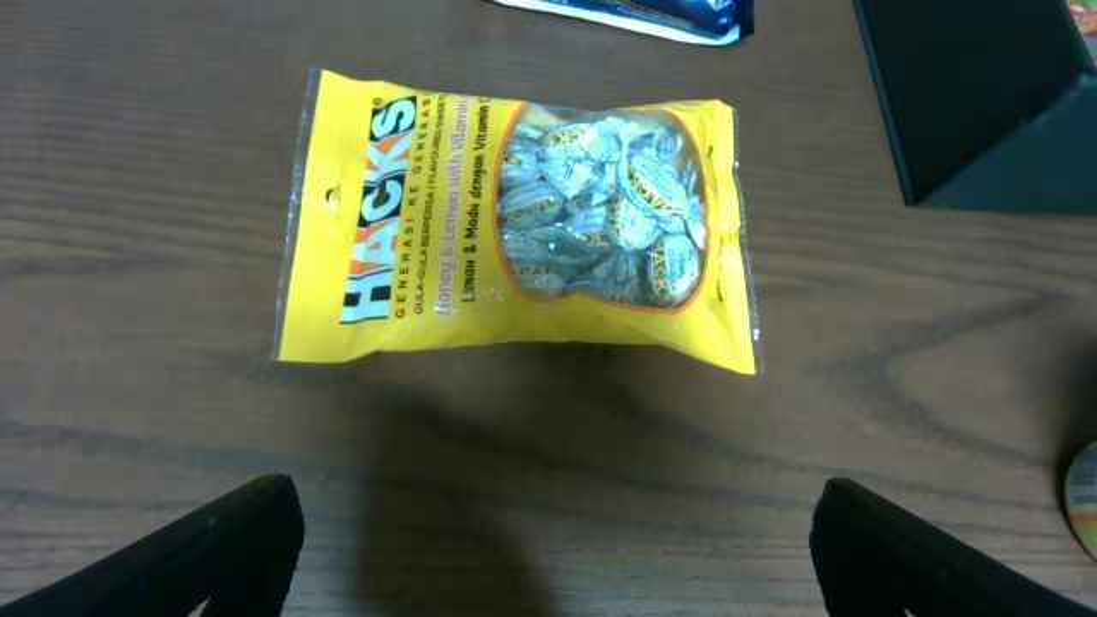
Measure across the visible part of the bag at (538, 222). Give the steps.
Physical span ≈ 16.6 cm
Endpoints: (290, 216), (742, 228)
Apparent span = sqrt((742 - 290)^2 + (228 - 216)^2) = 452 px
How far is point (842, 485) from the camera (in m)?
0.089
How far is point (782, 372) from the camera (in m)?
0.213
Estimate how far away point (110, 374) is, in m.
0.191
